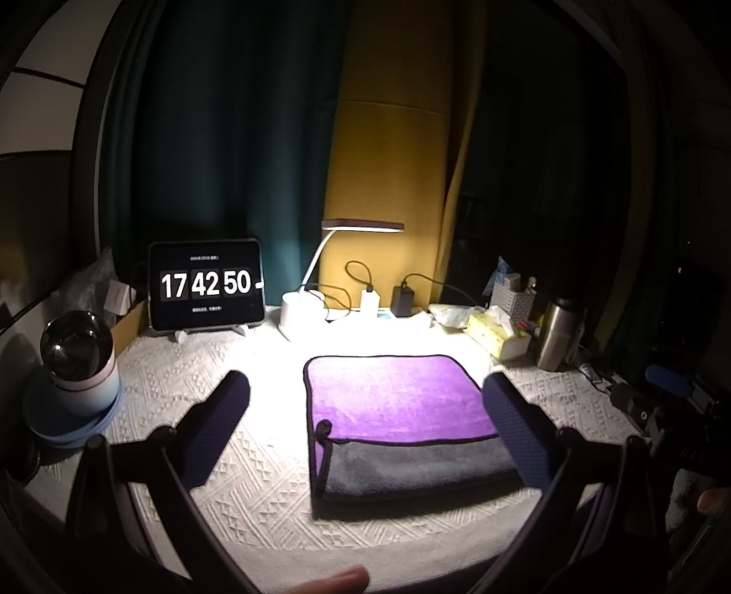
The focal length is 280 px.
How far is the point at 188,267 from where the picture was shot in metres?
0.49

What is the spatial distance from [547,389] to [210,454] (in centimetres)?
59.2

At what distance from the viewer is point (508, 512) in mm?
227

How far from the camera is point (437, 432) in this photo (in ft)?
1.17

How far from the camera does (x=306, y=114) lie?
0.50 meters

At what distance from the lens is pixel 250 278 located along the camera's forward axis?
562 millimetres

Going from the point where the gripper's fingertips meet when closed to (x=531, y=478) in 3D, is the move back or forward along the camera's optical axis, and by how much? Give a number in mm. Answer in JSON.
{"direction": "back", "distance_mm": 67}

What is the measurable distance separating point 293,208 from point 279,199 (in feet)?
0.12

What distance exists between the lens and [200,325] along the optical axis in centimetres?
49.4

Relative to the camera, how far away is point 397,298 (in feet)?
2.13

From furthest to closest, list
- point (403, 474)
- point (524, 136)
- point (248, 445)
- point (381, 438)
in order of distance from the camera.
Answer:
point (524, 136), point (381, 438), point (248, 445), point (403, 474)

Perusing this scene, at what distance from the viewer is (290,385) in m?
0.42

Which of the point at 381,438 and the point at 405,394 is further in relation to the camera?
the point at 405,394

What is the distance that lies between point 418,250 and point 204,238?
492mm

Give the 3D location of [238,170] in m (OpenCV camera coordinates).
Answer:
(-0.273, -0.270, 0.523)

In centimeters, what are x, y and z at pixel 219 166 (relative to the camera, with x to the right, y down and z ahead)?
(-31.2, -27.7, 50.1)

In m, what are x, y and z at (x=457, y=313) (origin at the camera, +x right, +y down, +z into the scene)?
(0.224, 0.044, 0.649)

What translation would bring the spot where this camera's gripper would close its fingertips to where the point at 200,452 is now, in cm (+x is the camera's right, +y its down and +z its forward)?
(-5.1, 1.5, -6.4)

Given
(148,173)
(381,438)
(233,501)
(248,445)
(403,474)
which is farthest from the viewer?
(148,173)

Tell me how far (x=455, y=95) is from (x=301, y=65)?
13.51 inches

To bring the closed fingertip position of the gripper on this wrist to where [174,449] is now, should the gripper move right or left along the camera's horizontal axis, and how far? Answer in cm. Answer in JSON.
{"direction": "left", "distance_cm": 5.6}

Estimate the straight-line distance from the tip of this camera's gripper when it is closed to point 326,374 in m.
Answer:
0.35

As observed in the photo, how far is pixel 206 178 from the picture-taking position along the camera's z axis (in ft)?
1.63

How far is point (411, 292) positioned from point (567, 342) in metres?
0.39

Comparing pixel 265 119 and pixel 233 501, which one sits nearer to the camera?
pixel 233 501

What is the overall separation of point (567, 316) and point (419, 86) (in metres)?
0.57

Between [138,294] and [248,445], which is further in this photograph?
[138,294]
